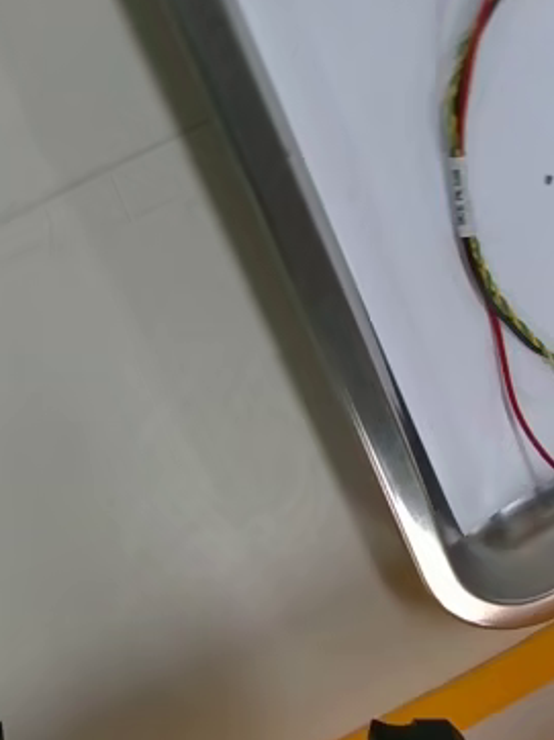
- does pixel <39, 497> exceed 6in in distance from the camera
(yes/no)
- Yes.
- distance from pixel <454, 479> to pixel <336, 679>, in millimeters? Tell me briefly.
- Pixel <454, 479> and pixel <336, 679> are 83mm apart.
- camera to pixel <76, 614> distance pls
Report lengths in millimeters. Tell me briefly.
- Pixel <76, 614> lies at roughly 250mm from the camera.
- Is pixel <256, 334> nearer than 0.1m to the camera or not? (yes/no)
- No.
